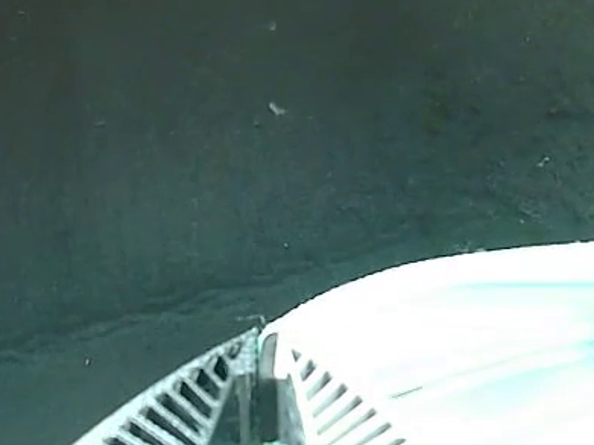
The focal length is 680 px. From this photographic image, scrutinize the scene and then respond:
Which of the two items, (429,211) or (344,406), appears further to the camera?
(429,211)

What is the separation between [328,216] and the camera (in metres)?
0.321

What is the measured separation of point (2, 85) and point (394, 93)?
19.8 centimetres

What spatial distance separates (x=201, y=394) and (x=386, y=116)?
0.767ft

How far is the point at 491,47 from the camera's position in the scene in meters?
0.327

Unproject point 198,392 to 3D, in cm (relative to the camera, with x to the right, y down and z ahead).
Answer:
(-1.7, 2.9, 11.6)

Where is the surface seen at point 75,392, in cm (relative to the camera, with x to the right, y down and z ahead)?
(-10.4, 8.0, 32.5)

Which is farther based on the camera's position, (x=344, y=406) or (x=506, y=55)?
(x=506, y=55)

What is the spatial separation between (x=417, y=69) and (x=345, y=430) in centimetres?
25.4

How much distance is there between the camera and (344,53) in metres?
0.336

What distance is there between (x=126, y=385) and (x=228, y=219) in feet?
0.297

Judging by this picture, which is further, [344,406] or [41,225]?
[41,225]

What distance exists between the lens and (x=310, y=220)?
1.057 feet

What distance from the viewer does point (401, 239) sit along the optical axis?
31.4 centimetres

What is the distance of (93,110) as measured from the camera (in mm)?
350

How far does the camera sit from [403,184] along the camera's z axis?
1.048 ft

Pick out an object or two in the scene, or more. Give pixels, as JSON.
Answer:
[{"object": "pouch", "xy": [524, 354]}]

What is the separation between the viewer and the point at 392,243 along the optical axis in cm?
31.4
